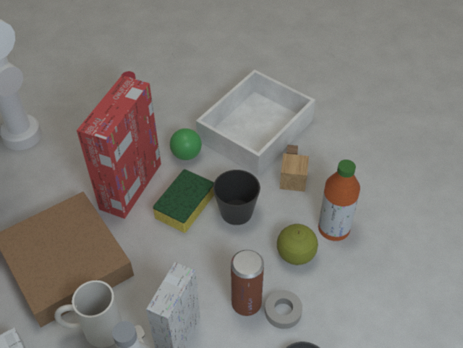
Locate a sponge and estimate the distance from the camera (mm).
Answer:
(184, 201), 1172 mm

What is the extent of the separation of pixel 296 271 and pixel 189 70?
0.60m

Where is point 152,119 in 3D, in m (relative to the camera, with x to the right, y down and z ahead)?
(-0.151, -0.104, 1.172)

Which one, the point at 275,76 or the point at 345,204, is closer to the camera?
the point at 345,204

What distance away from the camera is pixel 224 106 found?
4.393ft

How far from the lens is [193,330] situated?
1.04 m

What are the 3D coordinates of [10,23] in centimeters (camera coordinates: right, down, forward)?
(-57.8, -39.2, 160.3)

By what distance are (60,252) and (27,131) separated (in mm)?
338

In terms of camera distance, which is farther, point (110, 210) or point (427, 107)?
point (427, 107)

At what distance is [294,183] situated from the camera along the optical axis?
122.0 cm

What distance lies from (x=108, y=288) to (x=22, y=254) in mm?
206

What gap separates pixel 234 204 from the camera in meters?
1.21

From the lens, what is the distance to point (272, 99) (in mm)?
1399

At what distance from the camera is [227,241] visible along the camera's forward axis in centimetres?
115.9

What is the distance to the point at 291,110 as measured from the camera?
4.525 feet

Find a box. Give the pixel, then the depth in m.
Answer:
(174,308), 0.897 m

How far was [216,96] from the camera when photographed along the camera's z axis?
1.42m

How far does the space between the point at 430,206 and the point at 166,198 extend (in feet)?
1.70

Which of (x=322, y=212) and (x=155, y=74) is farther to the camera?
(x=155, y=74)
